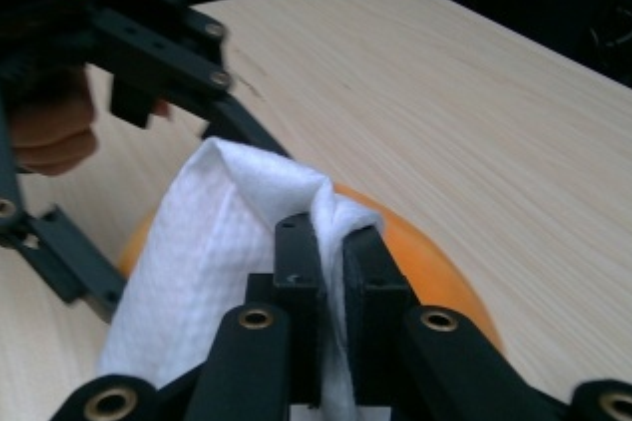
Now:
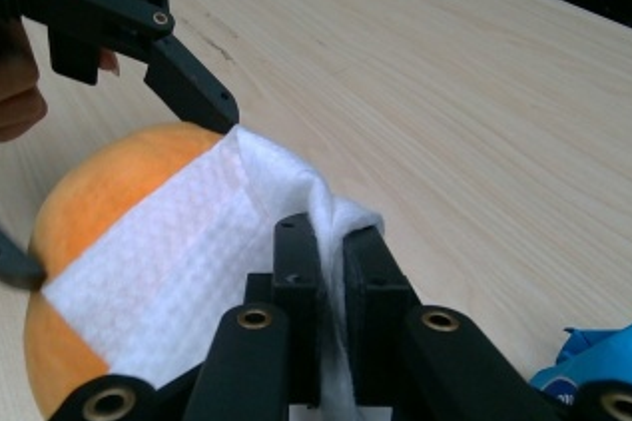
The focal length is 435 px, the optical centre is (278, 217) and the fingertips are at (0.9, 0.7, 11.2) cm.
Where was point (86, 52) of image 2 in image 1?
[143, 100]
